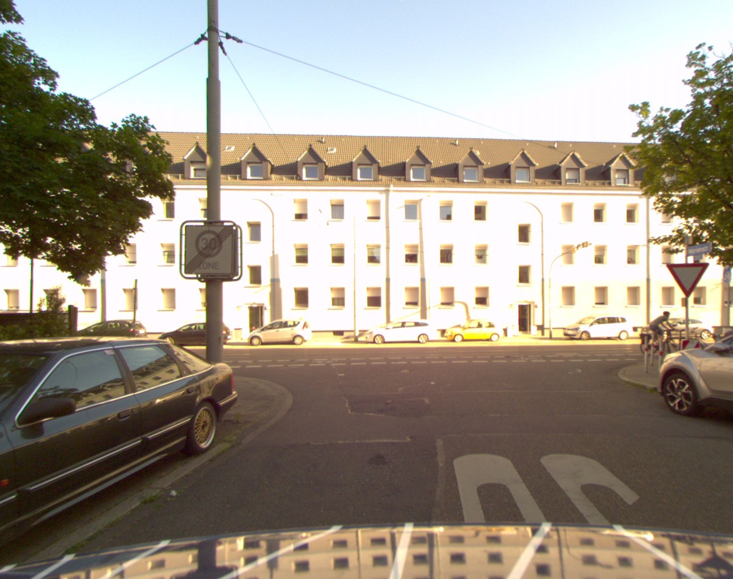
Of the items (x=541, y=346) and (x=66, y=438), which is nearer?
(x=66, y=438)

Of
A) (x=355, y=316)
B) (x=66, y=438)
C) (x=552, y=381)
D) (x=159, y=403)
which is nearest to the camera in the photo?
(x=66, y=438)

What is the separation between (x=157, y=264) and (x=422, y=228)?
18278 mm

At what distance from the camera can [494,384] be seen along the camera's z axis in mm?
9426

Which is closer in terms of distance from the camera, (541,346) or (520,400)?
(520,400)

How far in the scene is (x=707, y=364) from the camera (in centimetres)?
545

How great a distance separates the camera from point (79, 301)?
29.7m

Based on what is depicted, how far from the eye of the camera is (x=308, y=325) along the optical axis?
26.2 m

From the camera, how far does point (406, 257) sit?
33.8m

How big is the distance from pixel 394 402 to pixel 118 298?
27634 mm

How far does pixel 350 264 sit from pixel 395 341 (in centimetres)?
696

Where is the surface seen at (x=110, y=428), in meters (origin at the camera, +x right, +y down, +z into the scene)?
(-2.12, 1.18, 3.60)

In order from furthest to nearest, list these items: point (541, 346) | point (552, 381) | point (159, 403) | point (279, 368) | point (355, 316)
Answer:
point (355, 316)
point (541, 346)
point (279, 368)
point (552, 381)
point (159, 403)

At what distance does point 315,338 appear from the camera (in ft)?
94.8

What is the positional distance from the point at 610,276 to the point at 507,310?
8.18 meters

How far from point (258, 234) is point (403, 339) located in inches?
578

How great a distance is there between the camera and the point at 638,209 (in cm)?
2891

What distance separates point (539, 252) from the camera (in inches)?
1129

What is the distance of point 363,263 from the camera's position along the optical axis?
28957 mm

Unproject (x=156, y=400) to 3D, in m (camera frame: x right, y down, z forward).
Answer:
(-2.09, 1.14, 4.31)

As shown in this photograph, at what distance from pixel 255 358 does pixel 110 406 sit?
13.9 metres

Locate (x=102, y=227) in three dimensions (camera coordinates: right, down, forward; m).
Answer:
(-4.18, -0.95, 7.15)

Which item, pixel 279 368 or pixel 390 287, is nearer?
pixel 279 368
